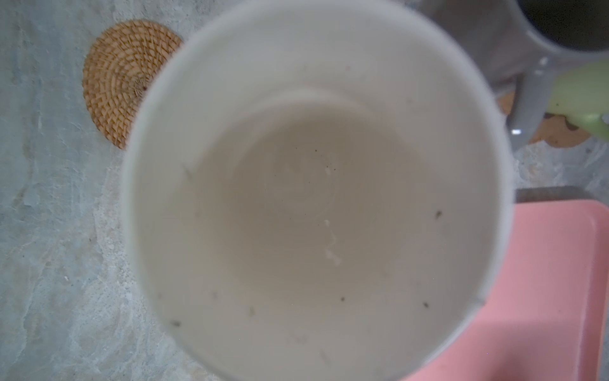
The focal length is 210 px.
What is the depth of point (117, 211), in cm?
20.9
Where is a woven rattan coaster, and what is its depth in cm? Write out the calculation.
Position in the image: (121, 78)
Edge pixels: (94, 123), (149, 21)
Apparent span = sqrt((149 - 94)**2 + (123 - 21)**2) = 116 px
True span ~ 9.8 cm
Distance = focal length * true span / apparent span = 210 * 9.8 / 116 = 17.7 cm
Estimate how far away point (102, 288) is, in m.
0.217
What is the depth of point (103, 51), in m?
0.188
